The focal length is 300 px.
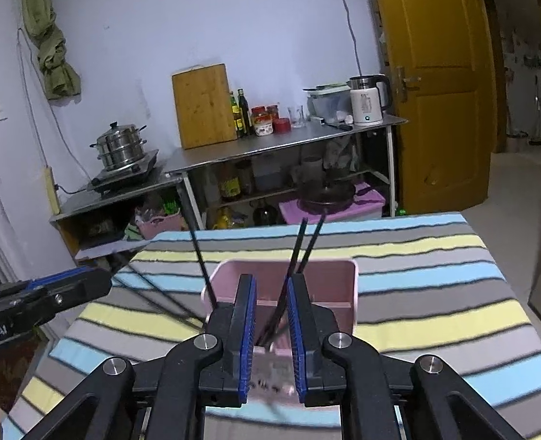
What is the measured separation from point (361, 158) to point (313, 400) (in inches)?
71.00

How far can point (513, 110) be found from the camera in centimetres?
235.3

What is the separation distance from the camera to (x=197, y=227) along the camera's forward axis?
1.361 metres

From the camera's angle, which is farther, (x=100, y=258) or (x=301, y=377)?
(x=100, y=258)

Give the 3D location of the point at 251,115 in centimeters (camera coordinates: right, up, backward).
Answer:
(-10.4, 57.5, -157.3)

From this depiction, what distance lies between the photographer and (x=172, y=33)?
4.438ft

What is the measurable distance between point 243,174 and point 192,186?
349 millimetres

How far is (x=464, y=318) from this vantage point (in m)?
0.312

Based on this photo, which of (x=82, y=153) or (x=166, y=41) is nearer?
(x=166, y=41)

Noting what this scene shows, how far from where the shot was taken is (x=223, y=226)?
1.666 meters

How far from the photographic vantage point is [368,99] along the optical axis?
123.1 cm

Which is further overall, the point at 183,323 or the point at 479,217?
the point at 479,217

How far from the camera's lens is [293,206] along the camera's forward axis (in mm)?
1596

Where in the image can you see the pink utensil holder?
(331, 295)

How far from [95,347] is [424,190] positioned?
1.757 meters

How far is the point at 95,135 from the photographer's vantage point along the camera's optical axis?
1487 mm

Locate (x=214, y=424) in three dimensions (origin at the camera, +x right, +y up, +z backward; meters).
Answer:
(-0.062, -0.229, -0.272)

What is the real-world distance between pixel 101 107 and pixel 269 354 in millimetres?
1728
